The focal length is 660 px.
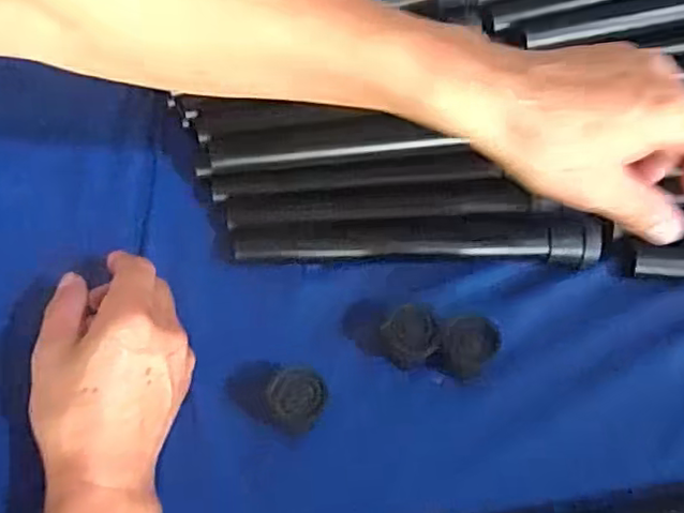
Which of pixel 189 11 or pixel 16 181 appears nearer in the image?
pixel 189 11

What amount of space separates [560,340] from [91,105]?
15.46 inches

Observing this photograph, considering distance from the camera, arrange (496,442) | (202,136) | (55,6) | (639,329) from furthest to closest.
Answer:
(202,136) → (639,329) → (496,442) → (55,6)

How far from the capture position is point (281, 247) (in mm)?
452

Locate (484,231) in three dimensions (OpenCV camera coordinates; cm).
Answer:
(9.8, -1.7, 45.2)

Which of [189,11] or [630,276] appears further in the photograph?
[630,276]

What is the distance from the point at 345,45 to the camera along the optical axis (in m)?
0.307

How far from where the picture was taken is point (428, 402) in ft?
1.341

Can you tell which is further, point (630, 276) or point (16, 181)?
point (16, 181)

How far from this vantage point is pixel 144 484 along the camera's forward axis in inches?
13.65

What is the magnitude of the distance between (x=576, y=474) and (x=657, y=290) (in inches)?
5.71

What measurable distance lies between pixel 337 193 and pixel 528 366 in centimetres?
17.8

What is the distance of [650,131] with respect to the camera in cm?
30.5

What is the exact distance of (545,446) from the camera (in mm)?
392

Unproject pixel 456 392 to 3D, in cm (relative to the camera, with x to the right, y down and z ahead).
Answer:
(7.2, 8.6, 41.1)

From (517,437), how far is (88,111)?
15.71 inches

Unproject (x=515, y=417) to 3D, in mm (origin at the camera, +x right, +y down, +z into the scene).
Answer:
(107, 99, 402)

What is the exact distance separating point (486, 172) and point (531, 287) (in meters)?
0.092

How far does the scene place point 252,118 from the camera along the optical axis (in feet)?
1.571

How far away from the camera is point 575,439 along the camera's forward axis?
0.396 meters

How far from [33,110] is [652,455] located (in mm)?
503

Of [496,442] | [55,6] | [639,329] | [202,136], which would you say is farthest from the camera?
[202,136]

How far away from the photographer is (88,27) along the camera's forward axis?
305mm
